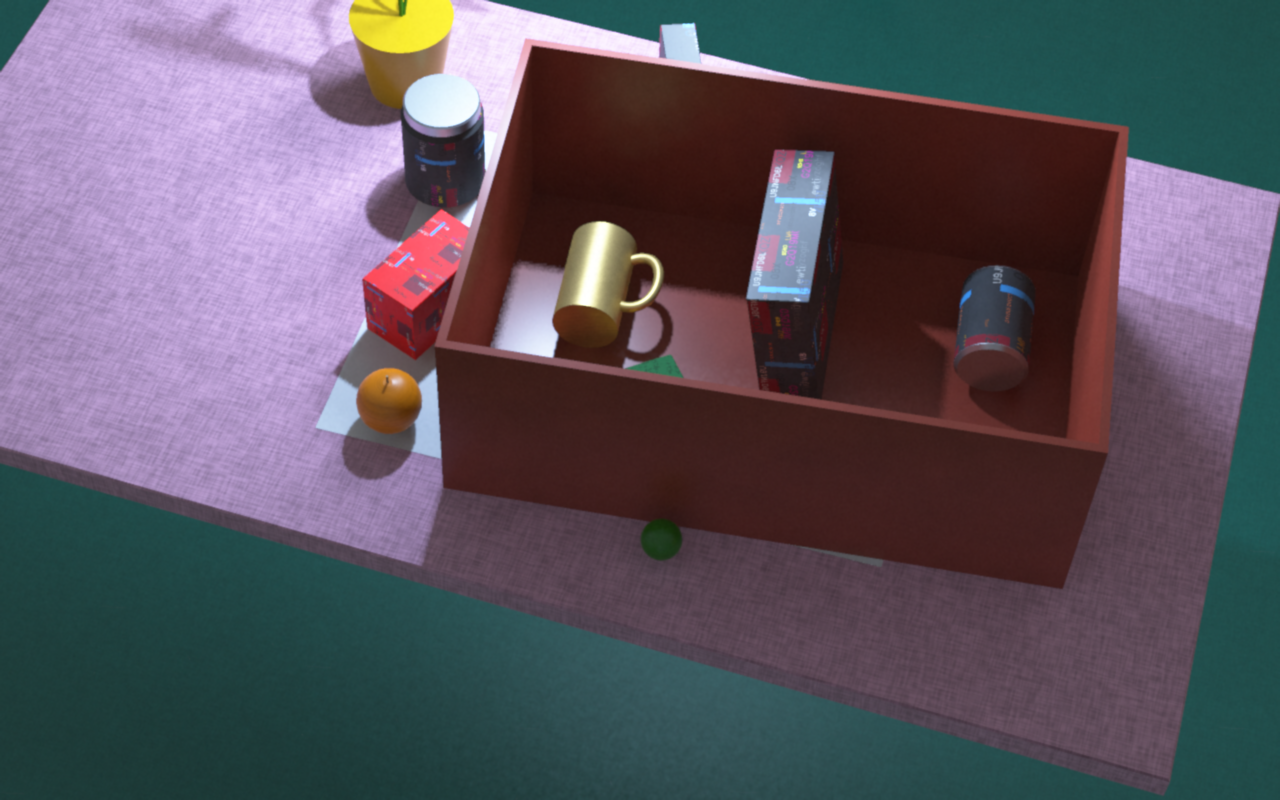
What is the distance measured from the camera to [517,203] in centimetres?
236.4

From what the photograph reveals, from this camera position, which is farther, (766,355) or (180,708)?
(180,708)

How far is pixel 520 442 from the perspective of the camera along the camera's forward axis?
2.148 metres

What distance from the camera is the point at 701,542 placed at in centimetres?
220.3

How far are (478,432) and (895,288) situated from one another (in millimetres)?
507

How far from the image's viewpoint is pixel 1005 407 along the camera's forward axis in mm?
2309

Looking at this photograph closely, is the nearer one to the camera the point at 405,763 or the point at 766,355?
the point at 766,355

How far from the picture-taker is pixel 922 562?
218.9 cm

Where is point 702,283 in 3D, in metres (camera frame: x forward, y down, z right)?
(2.394, -0.121, 0.065)

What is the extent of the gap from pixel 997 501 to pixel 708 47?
1924 mm

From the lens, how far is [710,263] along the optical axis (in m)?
2.411

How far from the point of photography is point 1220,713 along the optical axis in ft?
10.278

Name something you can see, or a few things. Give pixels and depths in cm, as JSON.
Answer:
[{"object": "ball", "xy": [661, 539], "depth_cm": 215.9}, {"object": "mug", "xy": [600, 285], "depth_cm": 230.2}]

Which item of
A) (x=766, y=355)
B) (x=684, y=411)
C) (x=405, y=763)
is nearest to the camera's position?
(x=684, y=411)

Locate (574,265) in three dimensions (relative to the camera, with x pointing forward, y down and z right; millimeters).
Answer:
(2325, -136, -66)

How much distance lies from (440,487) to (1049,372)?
2.059 ft

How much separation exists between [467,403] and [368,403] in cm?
15.4

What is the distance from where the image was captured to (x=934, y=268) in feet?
7.929
